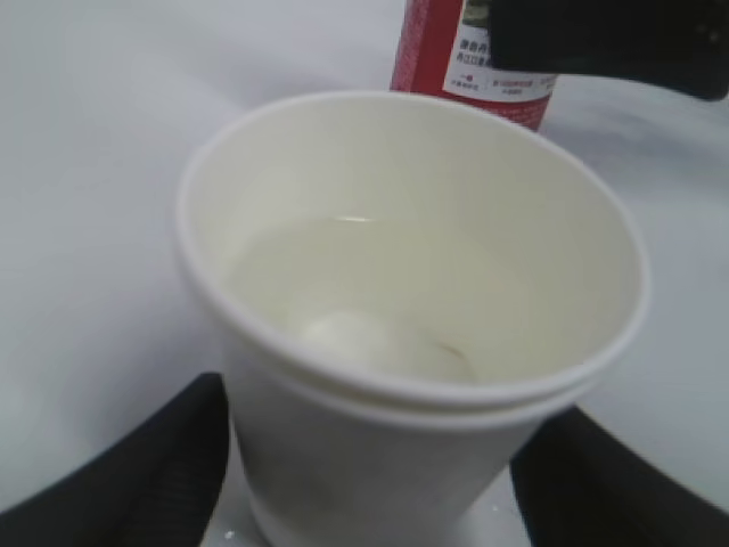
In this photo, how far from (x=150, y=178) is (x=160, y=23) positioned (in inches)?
6.91

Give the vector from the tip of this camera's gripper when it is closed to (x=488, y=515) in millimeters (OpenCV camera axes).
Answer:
(27, 30, 14)

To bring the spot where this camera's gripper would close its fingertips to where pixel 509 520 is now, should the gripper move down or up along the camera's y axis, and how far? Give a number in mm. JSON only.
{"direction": "down", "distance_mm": 31}

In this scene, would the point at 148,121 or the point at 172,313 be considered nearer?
the point at 172,313

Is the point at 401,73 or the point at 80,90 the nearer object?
the point at 401,73

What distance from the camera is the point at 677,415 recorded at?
167 millimetres

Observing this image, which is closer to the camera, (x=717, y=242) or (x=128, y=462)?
(x=128, y=462)

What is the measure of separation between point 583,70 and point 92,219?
17.2 centimetres

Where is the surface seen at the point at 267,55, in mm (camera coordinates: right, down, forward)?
(-58, -119, 335)

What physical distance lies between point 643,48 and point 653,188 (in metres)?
0.12

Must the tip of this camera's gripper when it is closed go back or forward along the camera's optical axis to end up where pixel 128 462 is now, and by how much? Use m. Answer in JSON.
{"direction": "back", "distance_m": 0.038}

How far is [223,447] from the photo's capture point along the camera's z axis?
4.53 inches

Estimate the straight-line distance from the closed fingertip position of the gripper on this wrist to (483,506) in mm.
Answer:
42

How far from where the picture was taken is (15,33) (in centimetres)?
30.5

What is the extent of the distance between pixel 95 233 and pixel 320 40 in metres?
0.23

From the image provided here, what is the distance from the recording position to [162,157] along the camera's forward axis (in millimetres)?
232

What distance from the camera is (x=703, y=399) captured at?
174 mm

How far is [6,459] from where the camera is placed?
0.420 feet

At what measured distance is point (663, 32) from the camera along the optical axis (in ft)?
0.58

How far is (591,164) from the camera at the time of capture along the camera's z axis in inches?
11.25

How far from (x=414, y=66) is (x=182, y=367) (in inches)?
4.79

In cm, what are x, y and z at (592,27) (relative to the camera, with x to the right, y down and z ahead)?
(7.1, -7.0, 17.6)

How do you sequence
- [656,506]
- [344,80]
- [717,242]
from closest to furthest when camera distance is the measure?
1. [656,506]
2. [717,242]
3. [344,80]

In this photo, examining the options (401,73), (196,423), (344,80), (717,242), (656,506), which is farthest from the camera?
(344,80)

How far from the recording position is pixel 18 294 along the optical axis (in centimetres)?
16.6

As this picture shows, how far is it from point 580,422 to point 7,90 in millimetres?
275

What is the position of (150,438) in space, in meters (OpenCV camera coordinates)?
(-0.034, 0.029, 0.089)
